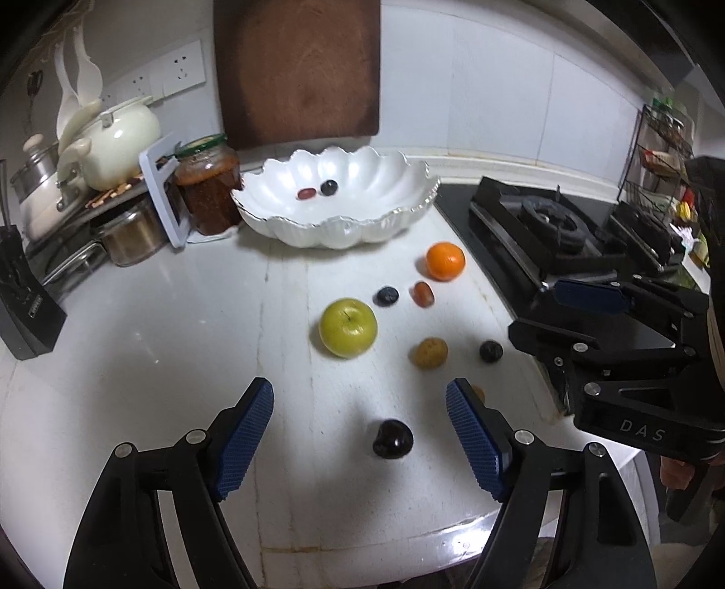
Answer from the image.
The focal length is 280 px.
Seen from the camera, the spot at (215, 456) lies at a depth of 0.066 m.
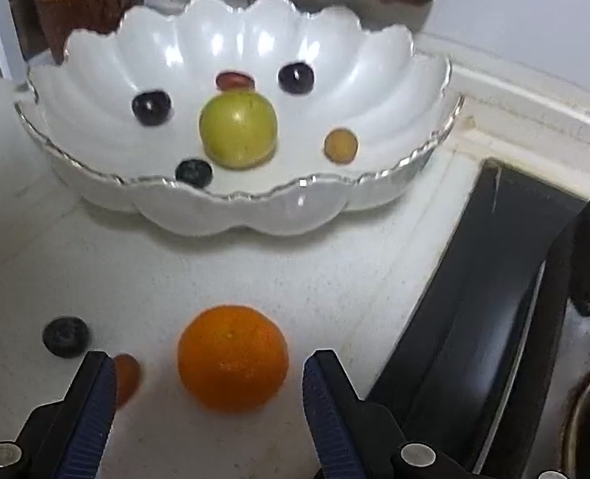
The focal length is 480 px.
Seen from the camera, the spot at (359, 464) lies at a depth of 0.080 m.
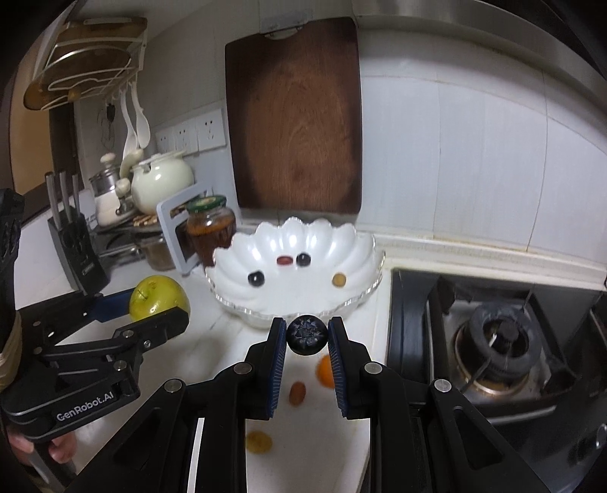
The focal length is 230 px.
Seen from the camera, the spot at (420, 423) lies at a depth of 0.062 m.
